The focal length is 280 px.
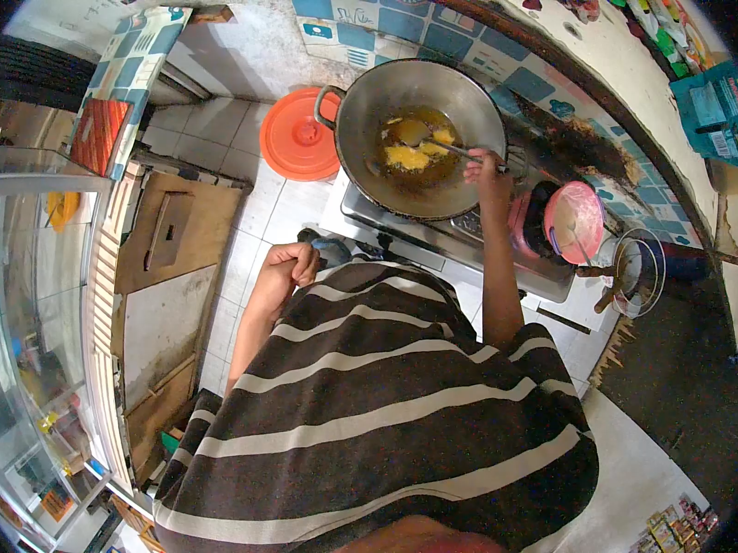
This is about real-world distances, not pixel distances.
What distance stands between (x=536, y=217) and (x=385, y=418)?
2.344 feet

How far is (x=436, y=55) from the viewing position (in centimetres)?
51.4

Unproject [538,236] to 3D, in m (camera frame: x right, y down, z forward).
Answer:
(0.472, -0.112, 0.681)

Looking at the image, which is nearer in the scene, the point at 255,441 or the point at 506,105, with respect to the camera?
the point at 255,441

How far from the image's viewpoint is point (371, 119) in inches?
22.95

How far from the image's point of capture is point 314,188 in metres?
1.307

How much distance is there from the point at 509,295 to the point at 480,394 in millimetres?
227

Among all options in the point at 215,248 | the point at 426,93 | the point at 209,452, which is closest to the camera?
the point at 209,452

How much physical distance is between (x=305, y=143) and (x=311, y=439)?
3.269 feet

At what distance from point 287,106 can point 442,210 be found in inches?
27.56

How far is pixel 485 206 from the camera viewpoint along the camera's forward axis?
0.394 m

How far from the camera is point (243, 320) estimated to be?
0.340 m

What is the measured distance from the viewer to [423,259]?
83.7 cm

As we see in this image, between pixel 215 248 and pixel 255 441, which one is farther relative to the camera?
pixel 215 248

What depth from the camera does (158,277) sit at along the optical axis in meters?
0.766

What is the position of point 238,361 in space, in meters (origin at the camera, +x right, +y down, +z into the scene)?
(-0.177, 0.116, 0.344)

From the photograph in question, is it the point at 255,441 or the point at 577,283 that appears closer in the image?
the point at 255,441

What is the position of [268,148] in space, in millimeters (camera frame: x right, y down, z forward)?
(-383, -493, 959)

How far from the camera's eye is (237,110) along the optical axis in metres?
1.198

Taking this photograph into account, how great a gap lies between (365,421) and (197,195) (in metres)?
0.935

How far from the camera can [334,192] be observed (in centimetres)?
82.7

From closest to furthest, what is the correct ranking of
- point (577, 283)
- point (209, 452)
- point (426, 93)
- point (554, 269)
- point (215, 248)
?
point (209, 452), point (426, 93), point (554, 269), point (577, 283), point (215, 248)

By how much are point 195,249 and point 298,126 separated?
616 mm
